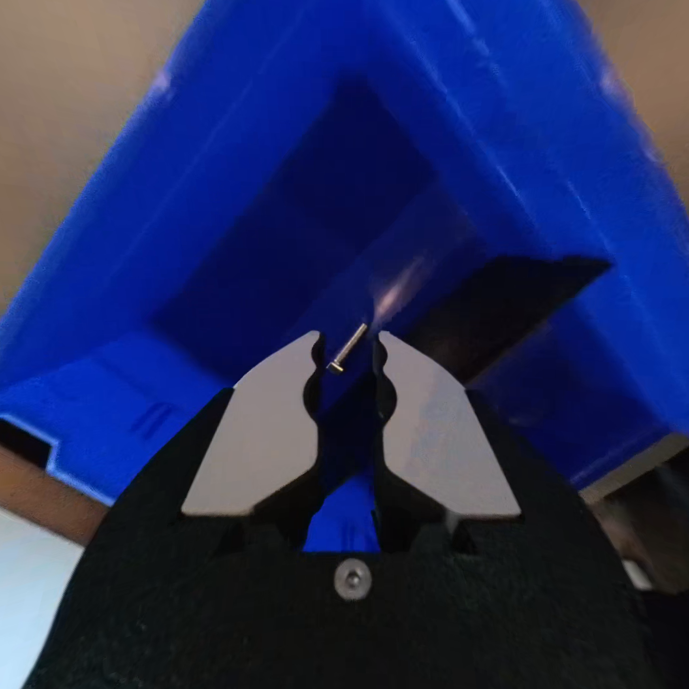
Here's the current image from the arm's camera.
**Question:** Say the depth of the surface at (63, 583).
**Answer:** 22.6 cm

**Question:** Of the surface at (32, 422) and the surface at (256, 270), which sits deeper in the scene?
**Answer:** the surface at (256, 270)

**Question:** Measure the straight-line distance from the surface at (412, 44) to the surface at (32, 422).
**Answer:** 20.2 cm

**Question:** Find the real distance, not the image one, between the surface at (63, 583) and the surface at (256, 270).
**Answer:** 26.7 cm

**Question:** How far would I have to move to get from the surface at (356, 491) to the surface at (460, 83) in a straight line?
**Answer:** 24.6 cm

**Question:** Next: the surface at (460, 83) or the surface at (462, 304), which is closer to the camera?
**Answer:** the surface at (460, 83)

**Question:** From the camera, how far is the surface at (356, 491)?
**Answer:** 24.3 cm

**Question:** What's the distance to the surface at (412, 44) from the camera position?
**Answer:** 12.5 cm

